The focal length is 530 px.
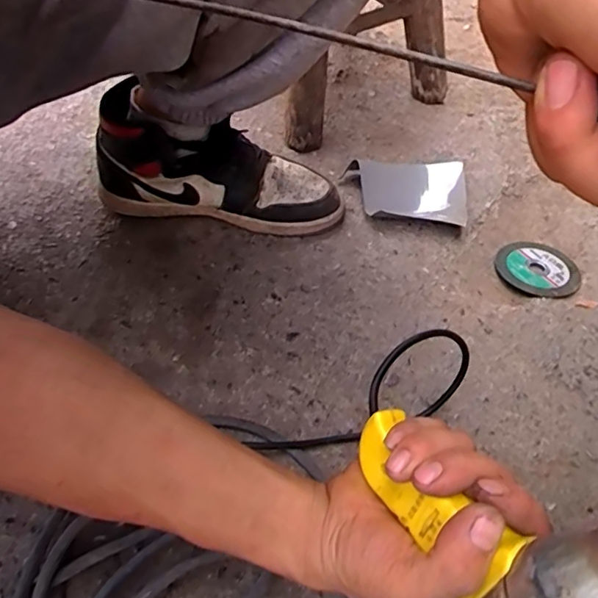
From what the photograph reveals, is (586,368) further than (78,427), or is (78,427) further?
(586,368)

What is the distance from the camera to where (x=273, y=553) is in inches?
11.18

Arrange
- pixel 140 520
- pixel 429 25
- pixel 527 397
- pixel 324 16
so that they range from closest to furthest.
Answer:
pixel 140 520 → pixel 324 16 → pixel 527 397 → pixel 429 25

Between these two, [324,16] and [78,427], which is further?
[324,16]

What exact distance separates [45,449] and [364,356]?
0.967 feet

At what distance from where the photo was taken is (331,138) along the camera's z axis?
0.690 meters

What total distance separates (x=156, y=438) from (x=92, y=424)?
3.2 cm

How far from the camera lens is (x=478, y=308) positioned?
529 mm

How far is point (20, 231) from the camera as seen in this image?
0.581 meters

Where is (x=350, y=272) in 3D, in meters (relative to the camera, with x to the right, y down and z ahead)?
(0.054, -0.028, 0.547)

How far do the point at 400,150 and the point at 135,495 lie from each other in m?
0.541

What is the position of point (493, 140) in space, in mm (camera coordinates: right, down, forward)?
(256, -208, 694)

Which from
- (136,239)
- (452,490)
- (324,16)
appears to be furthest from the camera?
(136,239)

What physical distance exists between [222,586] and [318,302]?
26.0 cm

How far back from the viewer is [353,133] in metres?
0.695

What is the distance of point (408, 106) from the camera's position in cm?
73.0

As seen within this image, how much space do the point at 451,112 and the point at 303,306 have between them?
1.289 feet

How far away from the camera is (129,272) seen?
1.789 ft

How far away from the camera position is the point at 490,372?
1.583 ft

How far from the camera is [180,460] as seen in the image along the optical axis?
27.9 cm

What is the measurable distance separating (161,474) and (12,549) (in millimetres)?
192

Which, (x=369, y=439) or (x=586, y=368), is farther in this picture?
(x=586, y=368)

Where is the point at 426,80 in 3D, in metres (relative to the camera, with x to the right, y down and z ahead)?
(0.170, -0.292, 0.704)
